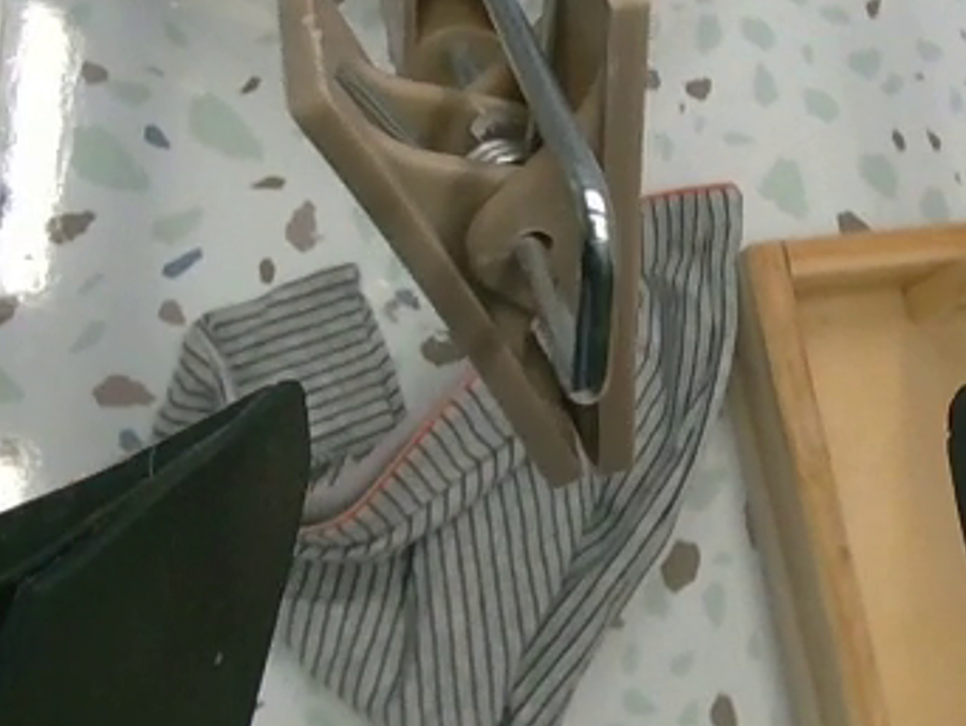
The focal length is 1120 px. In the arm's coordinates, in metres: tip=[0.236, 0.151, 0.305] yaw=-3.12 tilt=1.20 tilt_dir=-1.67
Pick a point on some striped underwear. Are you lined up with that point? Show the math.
Striped underwear: at (456, 594)
Where the gripper would land if lowered straight down: (407, 543)
Offset right in the picture ≈ 0.019 m
Offset up in the picture ≈ -0.016 m
Picture right, in the arm's axes = (cos(yaw), sin(yaw)) = (cos(-3.12), sin(-3.12)) = (-1.000, -0.022)
Picture up, in the arm's axes = (-sin(yaw), cos(yaw)) = (0.022, -1.000)
Move = offset right × picture right + offset up × picture up = 0.019 × (-1.000, -0.022) + (-0.016) × (0.022, -1.000) = (-0.019, 0.016) m
Goal = tip + move = (0.236, 0.151) + (-0.019, 0.016) = (0.217, 0.167) m
Length of the move = √((-0.019)² + 0.016²) = 0.025 m
Lined up (within 0.02 m)? 0.025 ≥ 0.02, so no
